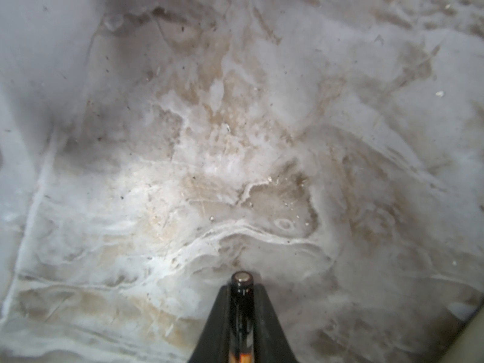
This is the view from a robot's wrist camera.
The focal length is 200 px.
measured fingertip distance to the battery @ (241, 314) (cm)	0.8
